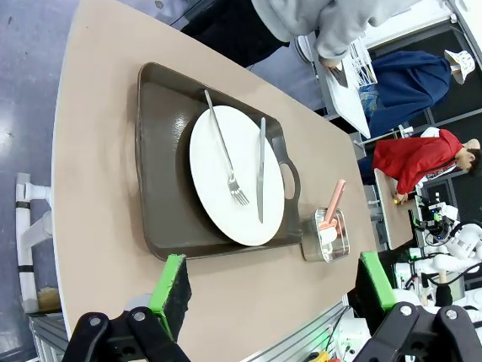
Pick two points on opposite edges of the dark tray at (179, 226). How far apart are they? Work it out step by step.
Actual size: about 28.0 cm
Edges: (208, 87), (226, 253)
Size in pixels = sqrt((226 - 208)^2 + (253 - 87)^2) = 167 px
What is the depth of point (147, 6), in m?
1.643
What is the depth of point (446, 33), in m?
4.342
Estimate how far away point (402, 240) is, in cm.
241.2
